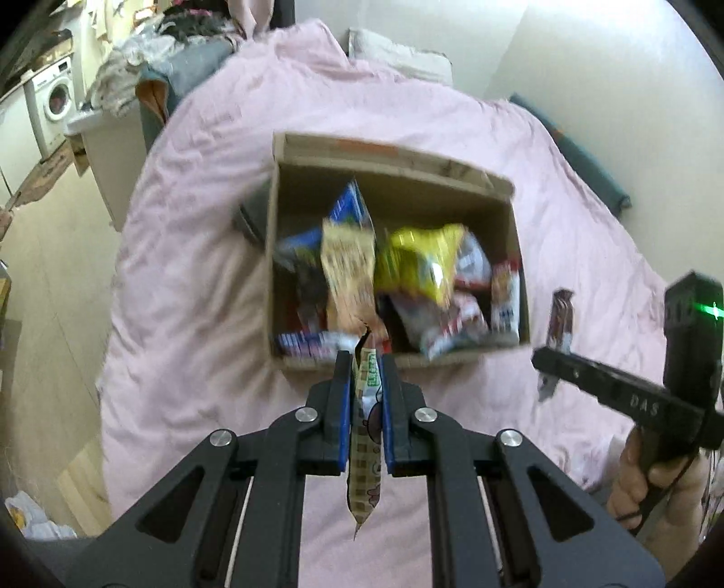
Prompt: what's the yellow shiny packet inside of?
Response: an open cardboard box

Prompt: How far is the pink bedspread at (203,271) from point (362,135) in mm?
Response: 472

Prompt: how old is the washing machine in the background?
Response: Can't tell the washing machine's age from a photo.

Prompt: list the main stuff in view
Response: A gripper holding a thin packet, a cardboard box of snack packets, a pink bedspread, pillows, a pile of clothes, a washing machine, and a hand holding a black device marked DAS.

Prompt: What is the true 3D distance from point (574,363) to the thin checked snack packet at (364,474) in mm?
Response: 152

